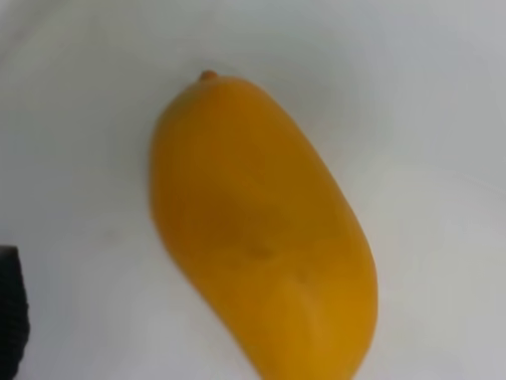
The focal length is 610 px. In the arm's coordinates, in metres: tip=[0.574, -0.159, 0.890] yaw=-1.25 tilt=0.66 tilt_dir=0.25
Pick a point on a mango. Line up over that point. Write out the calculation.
Mango: pixel (262, 225)
Where the gripper would land: (252, 297)
Error right in the picture ≈ 0.003 m
Error up in the picture ≈ 0.022 m
Picture right, in the arm's axes = (cos(yaw), sin(yaw)) = (cos(-1.25), sin(-1.25)) = (0.315, -0.949)
Picture up, in the arm's axes = (-sin(yaw), cos(yaw)) = (0.949, 0.315)
Move = error right × picture right + error up × picture up = 0.003 × (0.315, -0.949) + 0.022 × (0.949, 0.315) = (0.022, 0.004) m
Goal = tip + move = (0.574, -0.159) + (0.022, 0.004) = (0.596, -0.155) m
Length of the move = √(0.022² + 0.004²) = 0.022 m
Already lined up (within 0.02 m)? 0.022 ≥ 0.02, so no
